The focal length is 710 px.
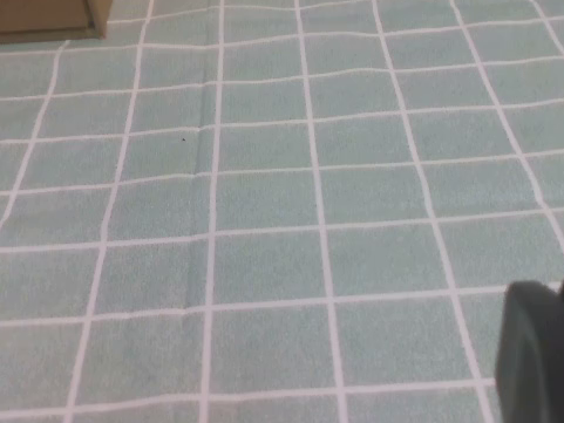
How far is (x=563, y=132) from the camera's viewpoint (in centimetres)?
33.1

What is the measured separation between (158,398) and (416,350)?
0.09 meters

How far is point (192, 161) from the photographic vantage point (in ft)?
1.11

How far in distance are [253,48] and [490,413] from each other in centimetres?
24.5

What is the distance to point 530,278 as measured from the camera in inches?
10.74

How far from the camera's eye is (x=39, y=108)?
1.235 feet

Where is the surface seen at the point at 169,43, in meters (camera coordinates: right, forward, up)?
(-0.066, 0.413, 0.098)

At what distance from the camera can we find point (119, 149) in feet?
1.14

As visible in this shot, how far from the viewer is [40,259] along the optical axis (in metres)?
0.30

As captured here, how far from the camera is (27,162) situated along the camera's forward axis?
34.5 cm

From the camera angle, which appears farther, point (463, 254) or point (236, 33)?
point (236, 33)

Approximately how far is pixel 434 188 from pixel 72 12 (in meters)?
0.23

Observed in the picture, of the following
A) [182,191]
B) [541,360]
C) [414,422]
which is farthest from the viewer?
[182,191]

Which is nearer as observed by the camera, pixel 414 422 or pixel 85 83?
pixel 414 422

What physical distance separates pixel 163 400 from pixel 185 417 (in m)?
0.01

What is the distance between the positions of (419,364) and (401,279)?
0.04 meters

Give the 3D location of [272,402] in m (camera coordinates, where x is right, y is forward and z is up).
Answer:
(-0.003, 0.244, -0.065)

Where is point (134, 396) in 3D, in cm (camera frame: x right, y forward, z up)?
(-5.1, 24.9, -6.5)

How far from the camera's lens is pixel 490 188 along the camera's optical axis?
12.19 inches

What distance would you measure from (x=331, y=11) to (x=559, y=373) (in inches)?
14.48

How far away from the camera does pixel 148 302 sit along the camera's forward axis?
0.28 metres

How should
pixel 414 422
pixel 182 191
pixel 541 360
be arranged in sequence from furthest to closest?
pixel 182 191 → pixel 414 422 → pixel 541 360
